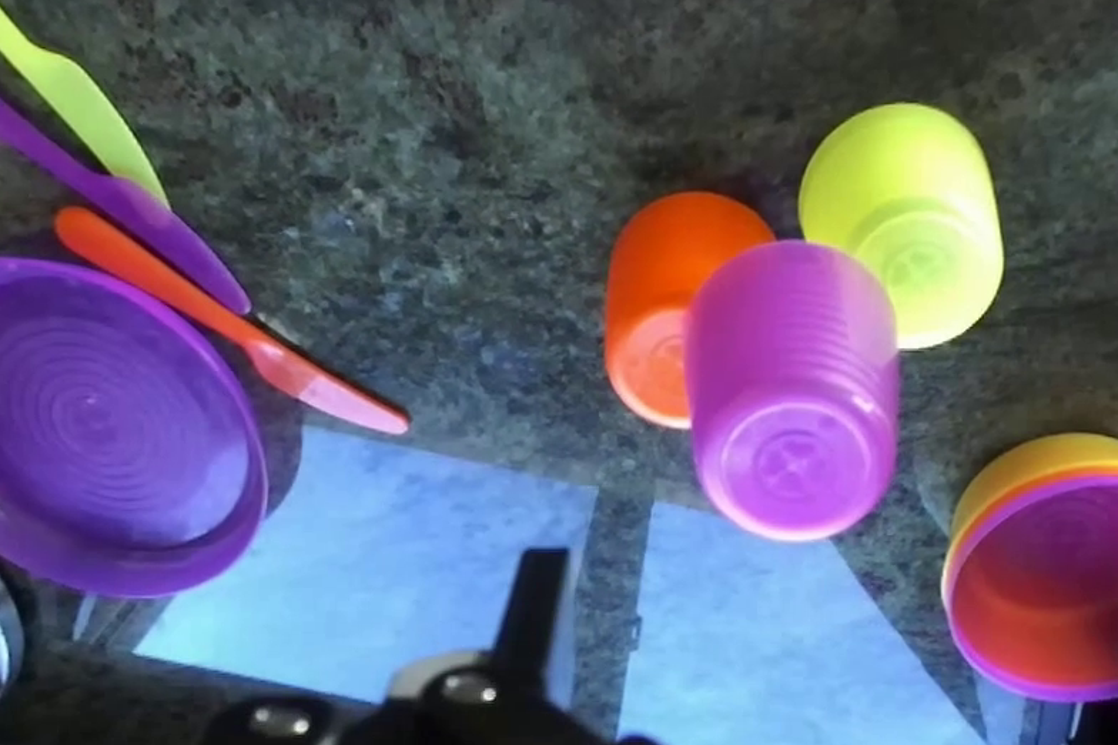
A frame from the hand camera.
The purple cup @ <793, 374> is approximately 6.3 centimetres in width.
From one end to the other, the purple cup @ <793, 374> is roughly 9.3 centimetres.
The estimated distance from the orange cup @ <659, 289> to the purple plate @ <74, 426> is 32.1 centimetres.
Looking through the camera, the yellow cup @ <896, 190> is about 35.0 centimetres away.
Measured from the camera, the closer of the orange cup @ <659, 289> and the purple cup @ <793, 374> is the purple cup.
